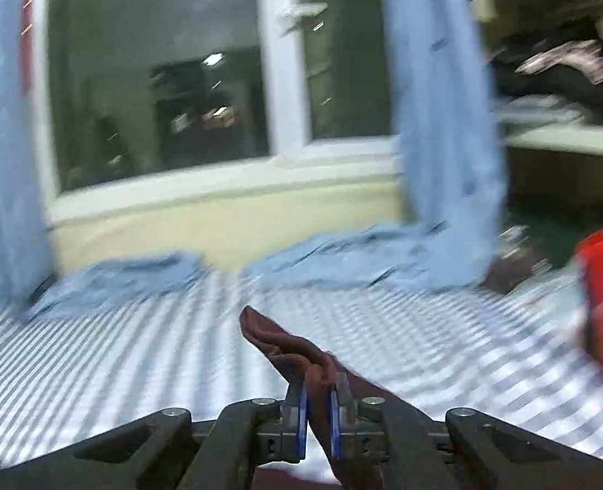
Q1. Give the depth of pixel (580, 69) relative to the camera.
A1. 74.2 centimetres

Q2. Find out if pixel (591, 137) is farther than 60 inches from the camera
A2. no

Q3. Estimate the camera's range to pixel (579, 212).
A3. 103.9 centimetres

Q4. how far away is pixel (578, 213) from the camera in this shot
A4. 103.4 centimetres

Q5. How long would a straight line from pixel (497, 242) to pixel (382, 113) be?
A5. 60.6 centimetres

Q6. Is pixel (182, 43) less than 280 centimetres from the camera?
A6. yes

